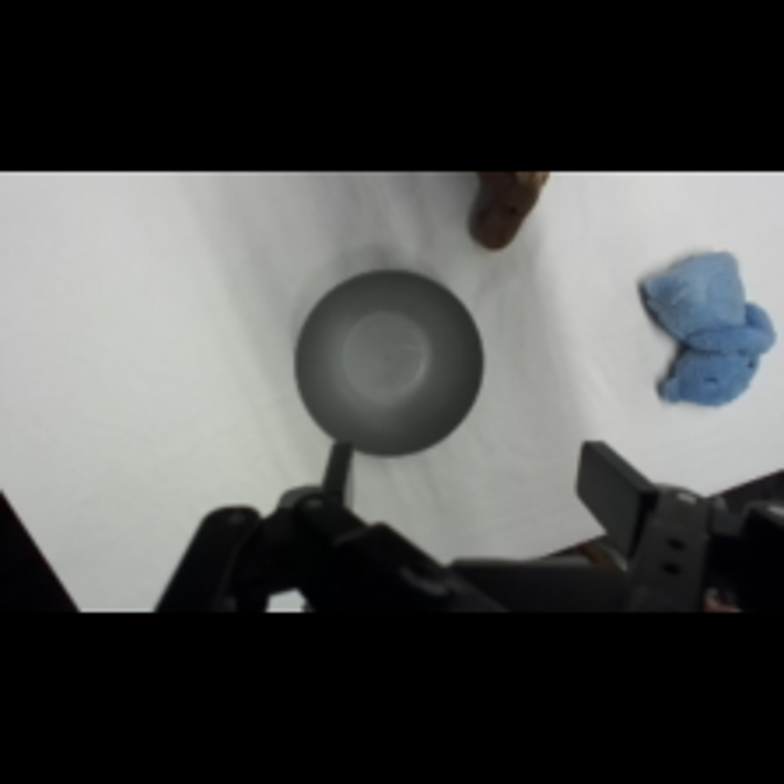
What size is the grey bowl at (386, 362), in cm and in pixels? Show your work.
Real size ≈ 17.4 cm
Opposite edges: (299, 364), (481, 364)
Apparent size = 481 - 299 = 182 px
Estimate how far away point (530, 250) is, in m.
0.430
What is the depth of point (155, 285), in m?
0.434
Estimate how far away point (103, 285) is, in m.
0.433
